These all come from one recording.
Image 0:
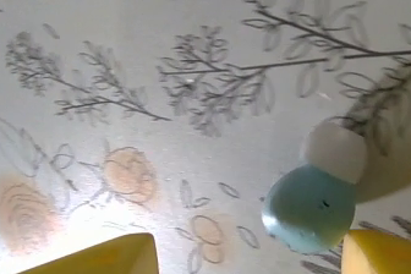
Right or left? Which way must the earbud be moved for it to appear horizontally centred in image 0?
Left.
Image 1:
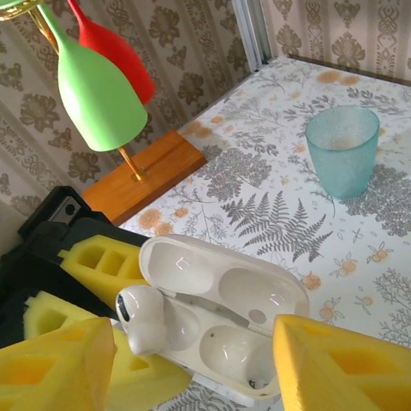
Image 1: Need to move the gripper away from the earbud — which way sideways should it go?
Right.
